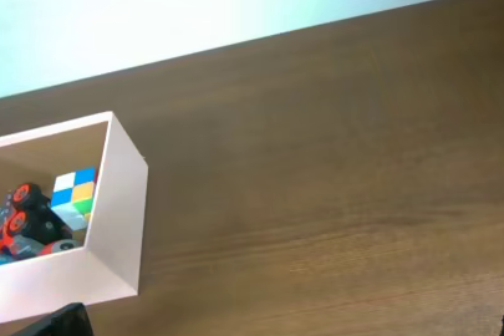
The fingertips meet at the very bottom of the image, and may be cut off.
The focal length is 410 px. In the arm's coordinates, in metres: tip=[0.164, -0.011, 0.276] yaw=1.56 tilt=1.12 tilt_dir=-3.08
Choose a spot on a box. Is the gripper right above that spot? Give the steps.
Box: pixel (86, 274)
Going straight down, the gripper lands: below the picture
Gap right in the picture ≈ -0.229 m
Gap up in the picture ≈ 0.136 m
Picture right, in the arm's axes = (cos(yaw), sin(yaw)) = (cos(1.56), sin(1.56)) = (0.011, 1.000)
Picture up, in the arm's axes = (-sin(yaw), cos(yaw)) = (-1.000, 0.011)
Move = gap right · picture right + gap up · picture up = -0.229 · (0.011, 1.000) + 0.136 · (-1.000, 0.011) = (-0.139, -0.228) m
Target = tip + move = (0.164, -0.011) + (-0.139, -0.228) = (0.025, -0.239) m
Length of the move = √((-0.139)² + (-0.228)²) = 0.267 m
Lined up (within 0.02 m)? 0.267 ≥ 0.02, so no
